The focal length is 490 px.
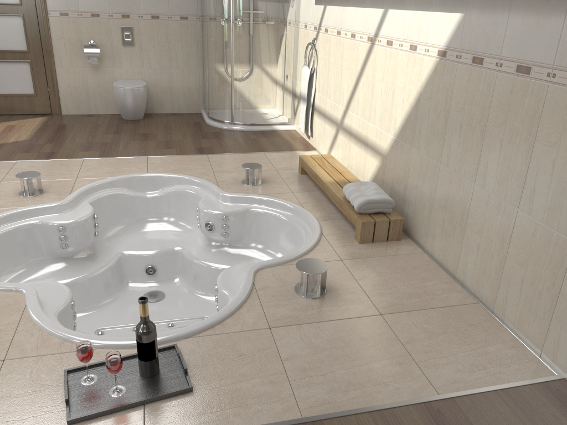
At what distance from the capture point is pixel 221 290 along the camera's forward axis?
2.40 meters

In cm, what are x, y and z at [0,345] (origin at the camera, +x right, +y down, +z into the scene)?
(-108, 51, 188)

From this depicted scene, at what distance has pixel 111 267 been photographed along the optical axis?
10.7 feet

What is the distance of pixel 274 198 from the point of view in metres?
3.31

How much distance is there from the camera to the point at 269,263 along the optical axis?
250cm

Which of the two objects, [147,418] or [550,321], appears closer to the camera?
[147,418]

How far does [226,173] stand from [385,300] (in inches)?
76.3

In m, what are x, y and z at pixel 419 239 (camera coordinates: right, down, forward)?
(0.78, 0.16, 2.80)

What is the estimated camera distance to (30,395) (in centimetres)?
165

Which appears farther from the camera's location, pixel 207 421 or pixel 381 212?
pixel 381 212

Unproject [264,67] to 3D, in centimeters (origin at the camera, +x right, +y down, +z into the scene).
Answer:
(-18, -145, 490)

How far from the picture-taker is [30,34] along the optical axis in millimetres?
5062

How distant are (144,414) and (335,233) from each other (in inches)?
62.6

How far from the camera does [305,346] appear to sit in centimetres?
194

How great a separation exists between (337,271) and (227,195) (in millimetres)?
1164

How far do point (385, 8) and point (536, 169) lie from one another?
1.62 m

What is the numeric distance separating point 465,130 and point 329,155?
1640 millimetres

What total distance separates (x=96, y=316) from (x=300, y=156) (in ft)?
6.10

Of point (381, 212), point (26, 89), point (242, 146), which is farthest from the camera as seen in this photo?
point (26, 89)

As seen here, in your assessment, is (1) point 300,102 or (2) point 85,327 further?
(1) point 300,102

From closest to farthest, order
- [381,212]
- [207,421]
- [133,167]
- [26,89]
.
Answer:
[207,421] < [381,212] < [133,167] < [26,89]

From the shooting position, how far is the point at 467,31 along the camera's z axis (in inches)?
89.0

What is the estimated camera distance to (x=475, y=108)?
224cm
